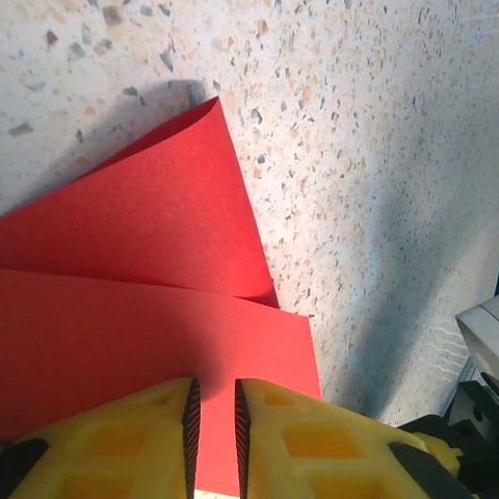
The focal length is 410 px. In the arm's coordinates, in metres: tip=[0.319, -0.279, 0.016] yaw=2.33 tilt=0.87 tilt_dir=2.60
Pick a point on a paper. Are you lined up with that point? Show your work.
Paper: at (87, 313)
Going straight down, the gripper lands at: (205, 391)
Offset right in the image ≈ -0.027 m
Offset up in the image ≈ 0.028 m
Image right, in the arm's axes = (cos(yaw), sin(yaw)) = (cos(2.33), sin(2.33)) = (-0.688, 0.725)
Image up, in the arm's axes = (-sin(yaw), cos(yaw)) = (-0.725, -0.688)
Move = offset right × image right + offset up × image up = -0.027 × (-0.688, 0.725) + 0.028 × (-0.725, -0.688) = (-0.002, -0.039) m
Goal = tip + move = (0.319, -0.279) + (-0.002, -0.039) = (0.317, -0.318) m
Distance to move = √((-0.002)² + (-0.039)²) = 0.039 m
Lined up (within 0.02 m)? 0.039 ≥ 0.02, so no
